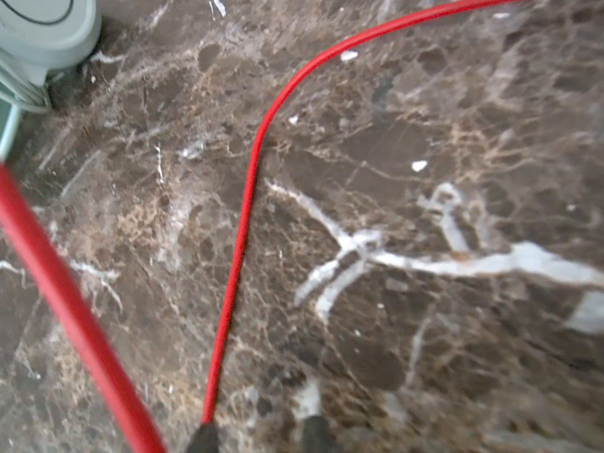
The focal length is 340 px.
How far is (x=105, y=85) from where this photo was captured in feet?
0.759

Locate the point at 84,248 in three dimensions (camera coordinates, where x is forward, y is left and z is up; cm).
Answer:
(17.9, 12.4, -1.2)

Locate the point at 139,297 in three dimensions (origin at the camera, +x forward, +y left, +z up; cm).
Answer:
(14.8, 7.5, -3.1)

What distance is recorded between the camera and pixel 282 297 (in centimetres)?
11.7

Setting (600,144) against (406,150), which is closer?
(600,144)

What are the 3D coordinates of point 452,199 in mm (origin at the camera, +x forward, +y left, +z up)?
(105, -43, 7)

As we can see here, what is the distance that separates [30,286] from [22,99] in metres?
0.123

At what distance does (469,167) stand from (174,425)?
128mm

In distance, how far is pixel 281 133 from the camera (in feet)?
0.470

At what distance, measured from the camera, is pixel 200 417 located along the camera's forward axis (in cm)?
11.5

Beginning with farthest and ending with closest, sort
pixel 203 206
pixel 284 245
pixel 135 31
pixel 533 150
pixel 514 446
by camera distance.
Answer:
pixel 135 31 → pixel 203 206 → pixel 284 245 → pixel 533 150 → pixel 514 446

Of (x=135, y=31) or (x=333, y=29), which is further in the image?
(x=135, y=31)

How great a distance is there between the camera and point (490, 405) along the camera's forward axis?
8.5 centimetres

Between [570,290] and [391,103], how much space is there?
0.073 metres

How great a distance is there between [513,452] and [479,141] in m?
0.076

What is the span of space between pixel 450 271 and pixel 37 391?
0.199m

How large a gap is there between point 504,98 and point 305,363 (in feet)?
0.312

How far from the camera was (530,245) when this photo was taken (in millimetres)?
94

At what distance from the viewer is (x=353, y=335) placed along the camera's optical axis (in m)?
0.104

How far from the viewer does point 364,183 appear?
11.9cm

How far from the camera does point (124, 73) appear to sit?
0.224 m

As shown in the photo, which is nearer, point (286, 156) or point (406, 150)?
point (406, 150)

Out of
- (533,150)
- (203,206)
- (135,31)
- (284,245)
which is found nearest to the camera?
(533,150)
